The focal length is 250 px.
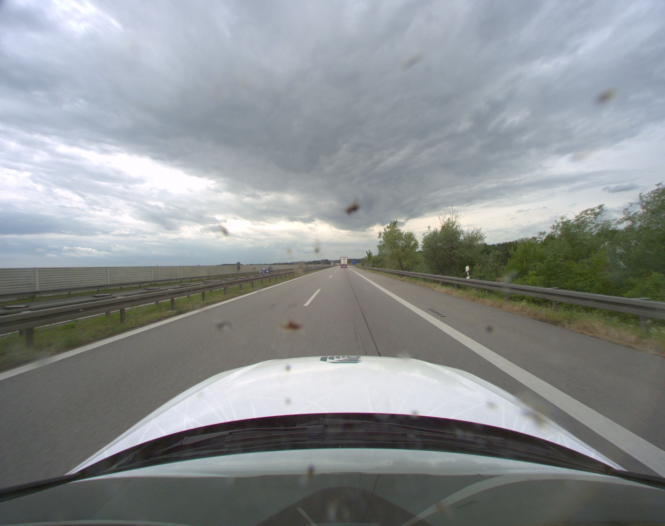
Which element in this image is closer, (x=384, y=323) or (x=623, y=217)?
(x=384, y=323)

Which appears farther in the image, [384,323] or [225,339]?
[384,323]

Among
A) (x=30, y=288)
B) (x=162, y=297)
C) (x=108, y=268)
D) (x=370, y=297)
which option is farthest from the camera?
(x=108, y=268)

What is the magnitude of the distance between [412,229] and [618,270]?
94.7ft

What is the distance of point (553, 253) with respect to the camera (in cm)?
1306

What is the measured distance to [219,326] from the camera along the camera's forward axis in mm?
6220

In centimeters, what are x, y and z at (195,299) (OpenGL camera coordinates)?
(-637, -167, -1120)

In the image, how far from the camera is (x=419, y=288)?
1416 cm

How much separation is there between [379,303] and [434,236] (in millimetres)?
14793

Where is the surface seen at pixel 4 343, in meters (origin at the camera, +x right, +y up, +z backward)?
(-6.61, -1.61, -4.95)

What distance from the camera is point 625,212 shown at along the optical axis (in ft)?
36.7

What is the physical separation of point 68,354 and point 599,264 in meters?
17.5

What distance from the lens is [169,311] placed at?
326 inches

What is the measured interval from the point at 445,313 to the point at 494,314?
50.8 inches

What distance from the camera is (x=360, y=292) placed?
12678 mm

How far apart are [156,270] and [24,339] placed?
26.1 m

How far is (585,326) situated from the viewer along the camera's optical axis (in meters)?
5.25

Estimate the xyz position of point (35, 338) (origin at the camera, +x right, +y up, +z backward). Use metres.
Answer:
(-5.97, -1.50, -4.92)

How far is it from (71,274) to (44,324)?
20.5 meters

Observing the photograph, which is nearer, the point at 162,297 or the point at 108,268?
the point at 162,297

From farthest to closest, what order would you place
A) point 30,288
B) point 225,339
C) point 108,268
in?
point 108,268, point 30,288, point 225,339

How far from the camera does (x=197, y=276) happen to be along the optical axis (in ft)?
105

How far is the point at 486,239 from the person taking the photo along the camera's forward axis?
64.8ft
